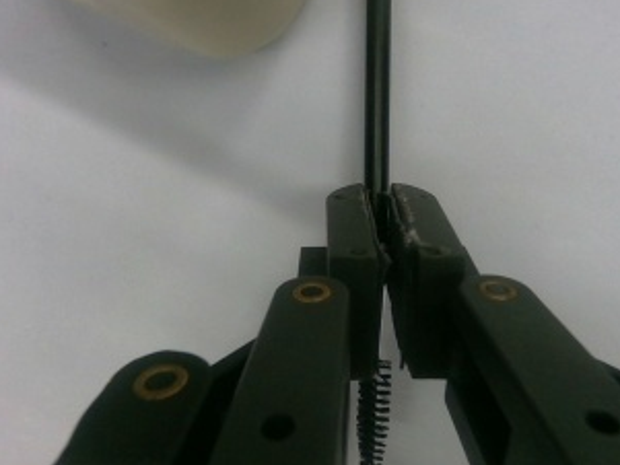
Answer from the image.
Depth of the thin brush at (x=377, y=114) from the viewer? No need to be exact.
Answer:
The distance between the lens and the thin brush at (x=377, y=114) is 11 centimeters.
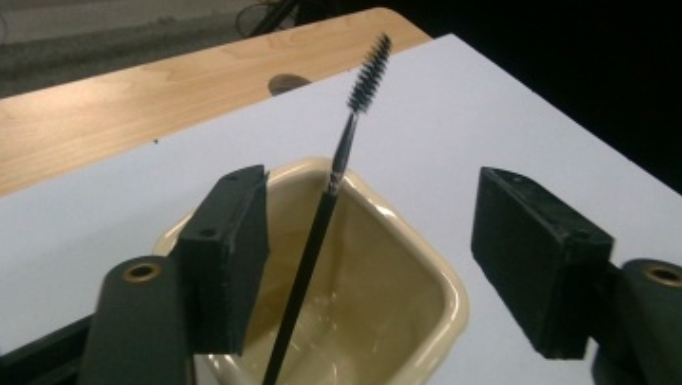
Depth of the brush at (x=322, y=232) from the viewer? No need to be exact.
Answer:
The distance between the lens and the brush at (x=322, y=232) is 14 centimeters.
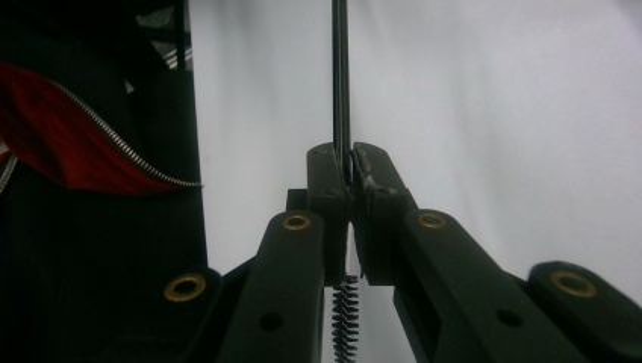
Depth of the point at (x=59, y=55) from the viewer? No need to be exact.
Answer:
The distance between the lens and the point at (x=59, y=55) is 25 centimeters.
